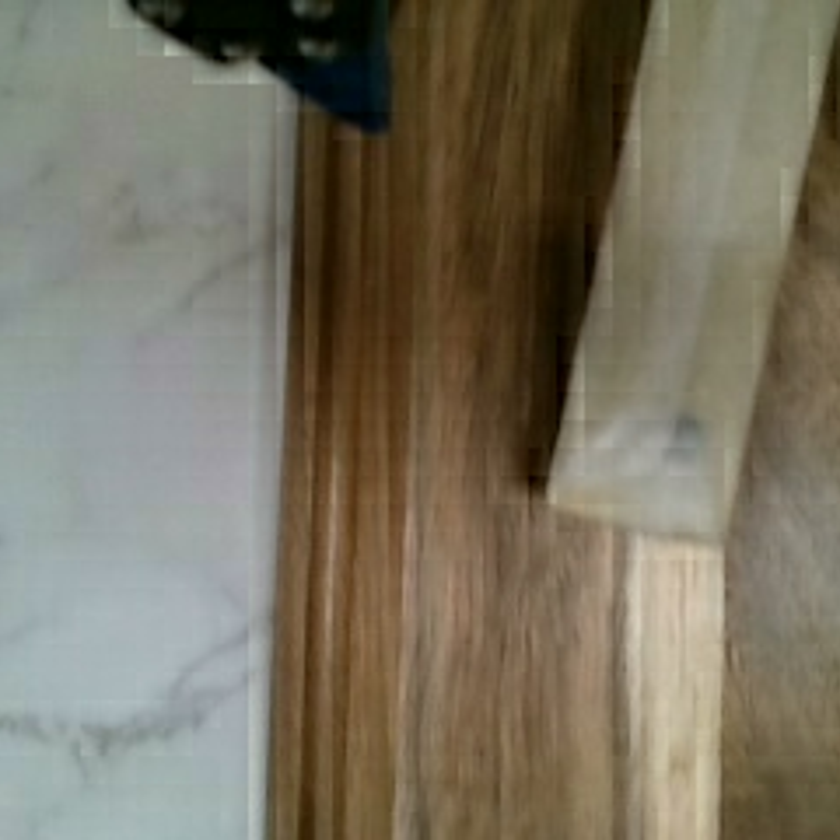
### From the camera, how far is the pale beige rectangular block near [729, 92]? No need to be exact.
18 cm

